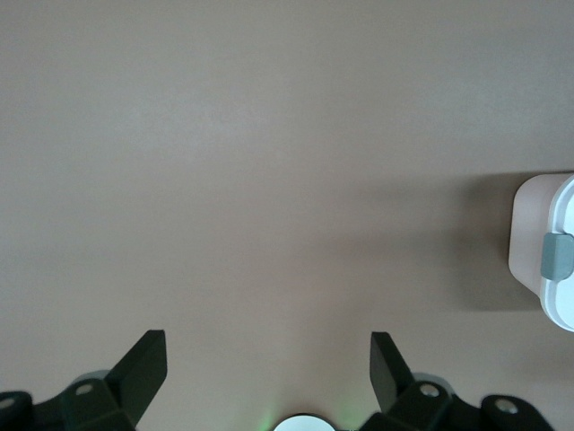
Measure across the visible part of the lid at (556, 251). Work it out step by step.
Real span ≈ 18.9 cm
Edge pixels: (556, 192), (556, 323)
Span in the image = 323 − 192 = 131 px
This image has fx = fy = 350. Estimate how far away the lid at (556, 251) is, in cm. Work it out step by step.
Distance from the camera = focal length × real span ÷ span in the image = 350 × 18.9 ÷ 131 = 50.5 cm
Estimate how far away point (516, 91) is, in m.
0.574
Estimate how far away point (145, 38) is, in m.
0.583
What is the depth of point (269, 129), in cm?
60.5
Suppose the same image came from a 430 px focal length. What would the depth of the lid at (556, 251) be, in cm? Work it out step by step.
Distance from the camera = focal length × real span ÷ span in the image = 430 × 18.9 ÷ 131 = 62.0 cm
